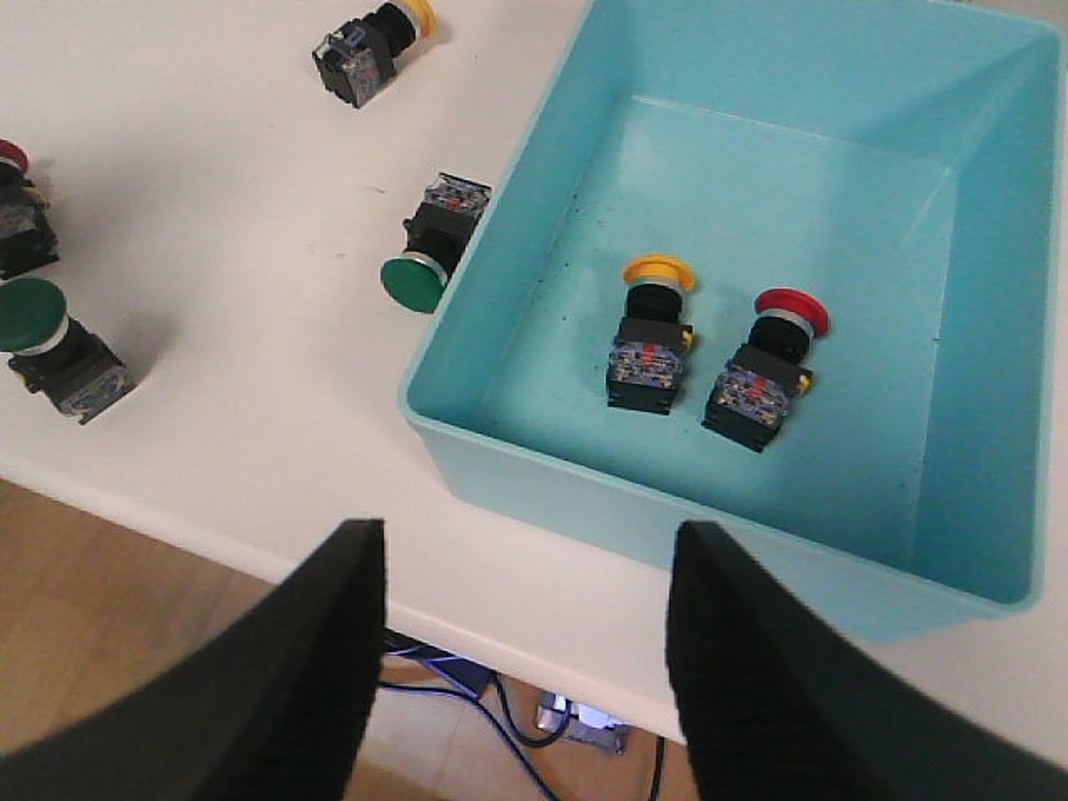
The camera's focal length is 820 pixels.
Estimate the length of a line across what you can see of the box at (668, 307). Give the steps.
True span ~ 24.2 cm
Endpoints: (446, 297), (1051, 326)
Apparent span = sqrt((1051 - 446)**2 + (326 - 297)**2) = 606 px
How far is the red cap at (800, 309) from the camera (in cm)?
40.4
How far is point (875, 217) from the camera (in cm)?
48.3
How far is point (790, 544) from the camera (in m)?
0.290
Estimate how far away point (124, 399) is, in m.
0.428
